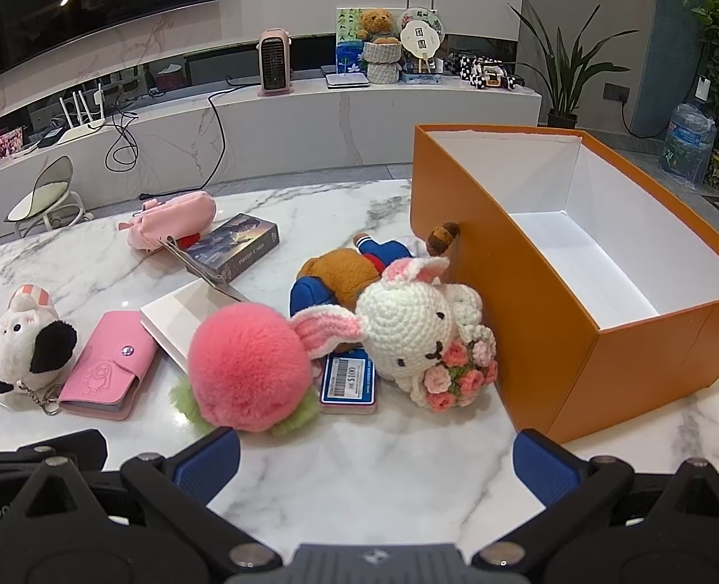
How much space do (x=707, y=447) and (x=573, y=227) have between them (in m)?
0.311

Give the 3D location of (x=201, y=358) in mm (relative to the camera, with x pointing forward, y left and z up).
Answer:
(250, 98, -40)

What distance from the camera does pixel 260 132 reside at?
1.424m

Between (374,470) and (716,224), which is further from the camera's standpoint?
(716,224)

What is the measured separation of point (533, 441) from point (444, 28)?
5.902 ft

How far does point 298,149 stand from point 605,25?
1548 millimetres

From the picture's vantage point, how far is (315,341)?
0.864 feet

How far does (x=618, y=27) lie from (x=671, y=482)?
225.3 cm

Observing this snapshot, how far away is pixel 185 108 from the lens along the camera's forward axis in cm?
135.6

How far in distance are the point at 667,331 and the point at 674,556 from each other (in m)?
0.204

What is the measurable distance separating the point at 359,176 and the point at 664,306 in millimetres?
1268

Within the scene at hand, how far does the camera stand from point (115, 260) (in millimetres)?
450

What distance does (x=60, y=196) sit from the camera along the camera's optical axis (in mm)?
1219

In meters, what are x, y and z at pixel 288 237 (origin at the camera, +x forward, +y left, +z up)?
(0.462, 0.078, 0.060)

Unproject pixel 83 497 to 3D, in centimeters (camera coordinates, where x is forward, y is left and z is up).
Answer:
(6.1, 5.3, -3.7)

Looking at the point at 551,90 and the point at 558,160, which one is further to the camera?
the point at 551,90

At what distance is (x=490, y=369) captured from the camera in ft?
0.883

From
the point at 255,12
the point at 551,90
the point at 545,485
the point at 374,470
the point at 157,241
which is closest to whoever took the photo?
the point at 545,485

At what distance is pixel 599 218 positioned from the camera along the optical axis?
1.417ft

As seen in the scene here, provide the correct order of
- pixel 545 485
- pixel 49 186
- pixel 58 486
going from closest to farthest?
1. pixel 58 486
2. pixel 545 485
3. pixel 49 186

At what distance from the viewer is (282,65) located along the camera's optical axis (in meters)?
1.292

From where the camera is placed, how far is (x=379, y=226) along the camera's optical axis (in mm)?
476

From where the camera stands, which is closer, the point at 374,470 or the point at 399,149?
the point at 374,470
